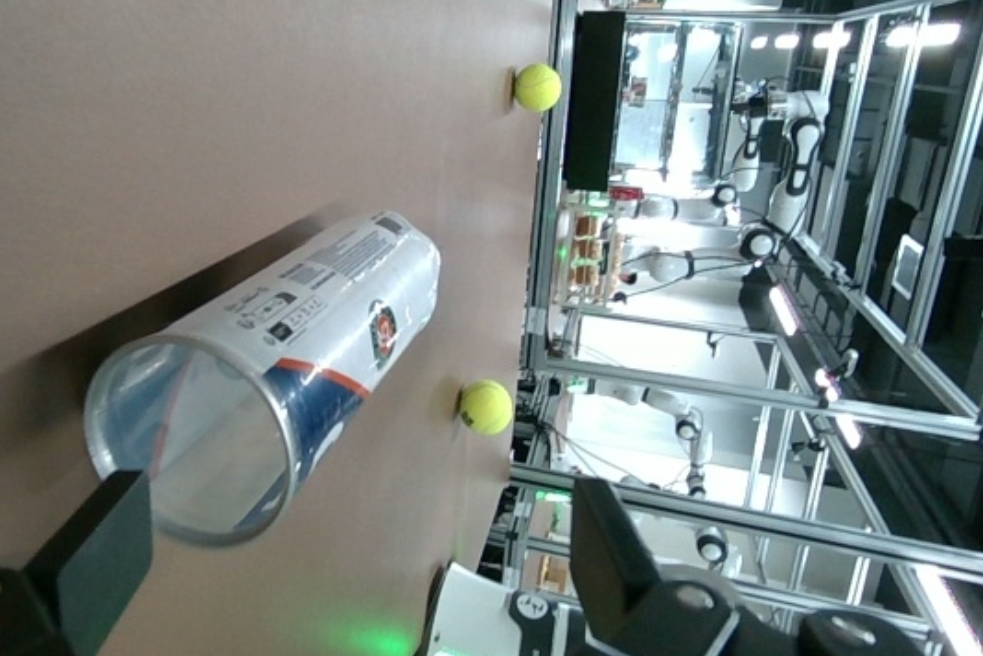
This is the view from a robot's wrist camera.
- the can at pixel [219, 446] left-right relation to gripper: left
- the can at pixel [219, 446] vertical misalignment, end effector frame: down by 2.2 centimeters
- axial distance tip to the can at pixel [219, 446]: 10.1 centimeters
